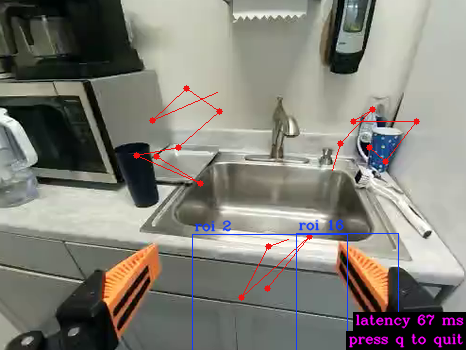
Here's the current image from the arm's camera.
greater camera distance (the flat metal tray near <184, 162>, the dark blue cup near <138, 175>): flat metal tray
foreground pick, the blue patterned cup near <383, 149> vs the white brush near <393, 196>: white brush
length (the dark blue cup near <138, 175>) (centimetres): 17.4
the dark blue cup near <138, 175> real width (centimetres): 7.7
